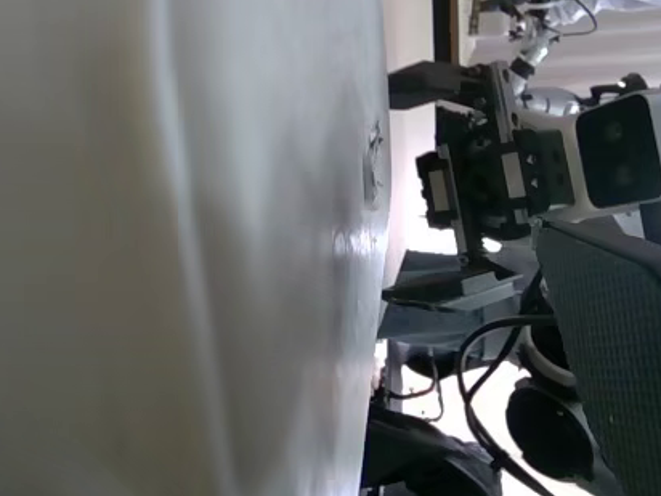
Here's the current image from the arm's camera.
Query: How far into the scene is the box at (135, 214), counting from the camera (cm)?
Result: 6.4 cm.
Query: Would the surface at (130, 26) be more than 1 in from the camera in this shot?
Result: Yes.
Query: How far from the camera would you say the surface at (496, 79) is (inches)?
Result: 11.0 in.
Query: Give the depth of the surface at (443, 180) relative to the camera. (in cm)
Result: 29.7 cm.
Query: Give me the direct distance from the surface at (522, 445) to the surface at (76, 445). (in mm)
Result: 397 mm.
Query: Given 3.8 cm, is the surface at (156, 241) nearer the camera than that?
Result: No.
